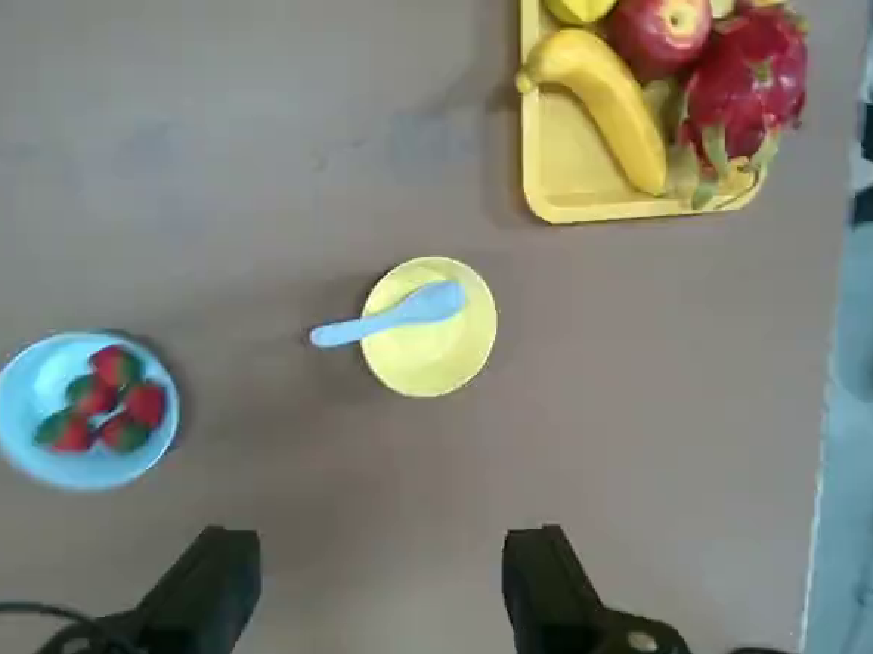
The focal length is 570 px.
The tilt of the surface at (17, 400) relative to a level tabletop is 66 deg.
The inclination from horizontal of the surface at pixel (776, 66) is 6 deg.
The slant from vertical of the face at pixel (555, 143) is 89 deg.
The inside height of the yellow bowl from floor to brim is 42 mm.
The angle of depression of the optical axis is 68 deg.
